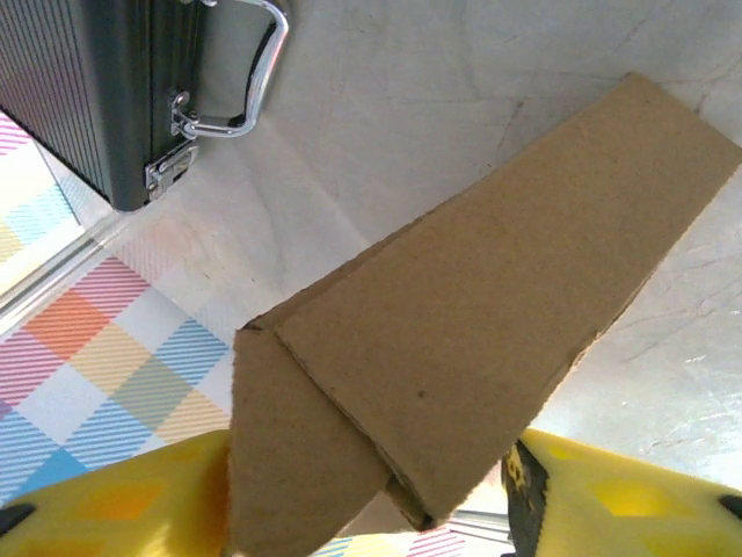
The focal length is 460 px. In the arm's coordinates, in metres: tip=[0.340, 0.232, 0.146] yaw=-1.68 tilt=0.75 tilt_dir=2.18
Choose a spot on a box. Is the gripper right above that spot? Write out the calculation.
Box: pixel (464, 326)
Where the gripper would land: (588, 127)
Error right in the image ~ 0.005 m, after correcting for the viewing angle (in raw pixels, the point is left of the landing spot)
Error up in the image ~ 0.019 m, after correcting for the viewing angle (in raw pixels, the point is below the landing spot)
Image right, in the arm's axes = (cos(yaw), sin(yaw)) = (cos(-1.68), sin(-1.68)) = (-0.109, -0.994)
Image up, in the arm's axes = (-sin(yaw), cos(yaw)) = (0.994, -0.109)
Move = error right * image right + error up * image up = 0.005 * (-0.109, -0.994) + 0.019 * (0.994, -0.109) = (0.018, -0.007) m
New position = tip + move = (0.340, 0.232) + (0.018, -0.007) = (0.358, 0.225) m
Length of the move = sqrt(0.018**2 + (-0.007)**2) = 0.019 m
Lined up (within 0.02 m)? 0.019 < 0.02, so yes
